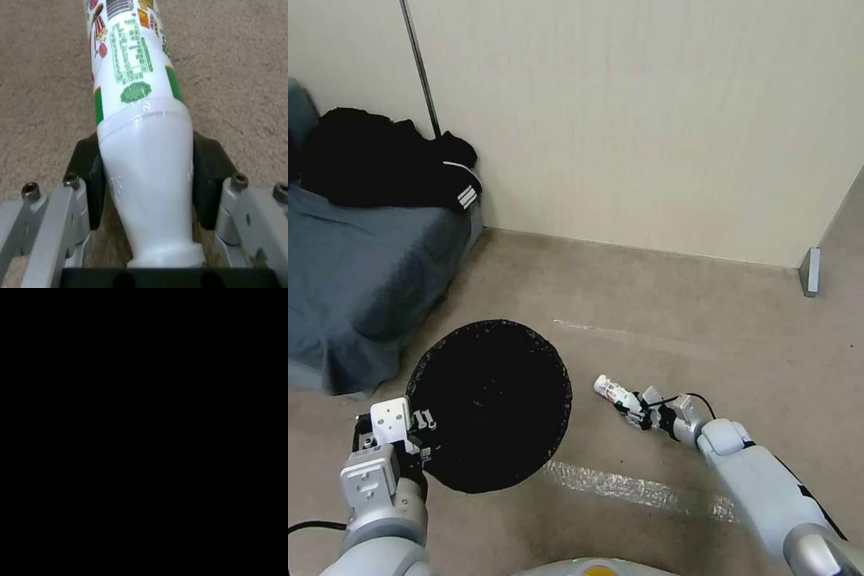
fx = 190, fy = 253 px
In this image, the depth of the bottle at pixel (142, 120) is roughly 9.1 centimeters.
Seen from the camera, the spot at pixel (54, 172) lies at a depth of 13.4 centimeters.
The scene depth at the spot at pixel (181, 37) is 18.9 centimeters.
